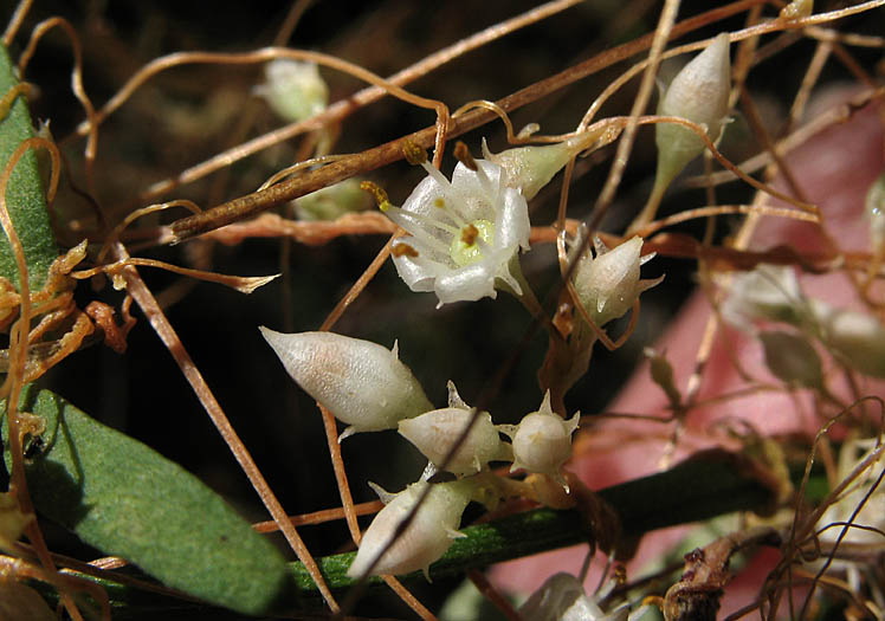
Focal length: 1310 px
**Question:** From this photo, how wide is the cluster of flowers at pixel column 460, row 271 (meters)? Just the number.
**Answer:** 0.010

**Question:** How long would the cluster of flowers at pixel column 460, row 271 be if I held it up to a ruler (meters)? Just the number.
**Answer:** 0.015

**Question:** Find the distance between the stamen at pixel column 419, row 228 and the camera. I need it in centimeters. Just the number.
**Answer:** 3.2

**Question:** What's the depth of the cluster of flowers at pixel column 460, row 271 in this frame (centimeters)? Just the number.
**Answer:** 3.1

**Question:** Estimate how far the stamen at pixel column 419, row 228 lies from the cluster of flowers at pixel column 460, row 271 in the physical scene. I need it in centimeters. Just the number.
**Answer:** 0.2

